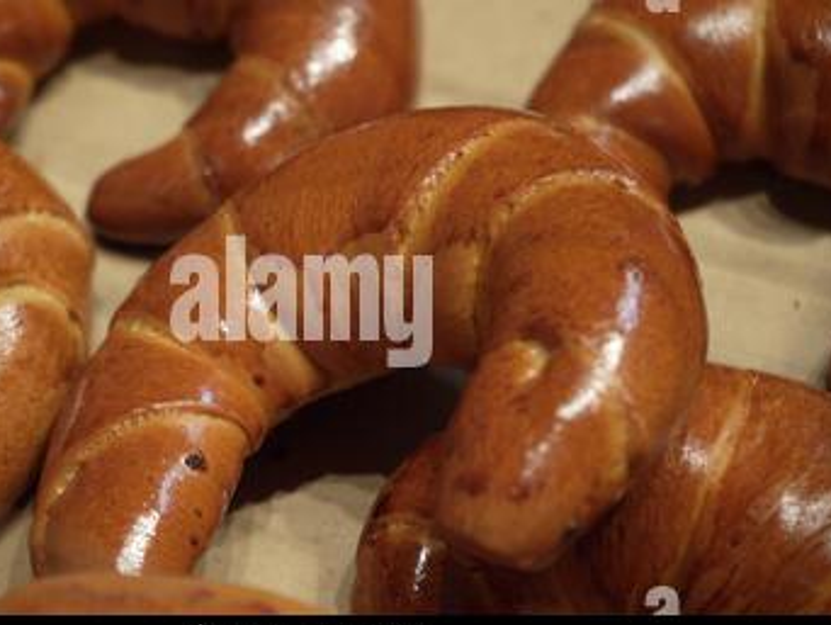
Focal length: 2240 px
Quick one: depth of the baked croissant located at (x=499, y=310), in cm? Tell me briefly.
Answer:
The depth of the baked croissant located at (x=499, y=310) is 41.9 centimeters.
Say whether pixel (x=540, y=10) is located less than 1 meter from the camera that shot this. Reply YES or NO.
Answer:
YES
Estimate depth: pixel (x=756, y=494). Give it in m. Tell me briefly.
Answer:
The range from the camera to pixel (x=756, y=494) is 0.424 meters.
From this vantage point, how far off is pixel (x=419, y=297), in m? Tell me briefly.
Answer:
The depth of pixel (x=419, y=297) is 0.445 meters.
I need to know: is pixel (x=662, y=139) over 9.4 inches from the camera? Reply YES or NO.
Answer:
YES
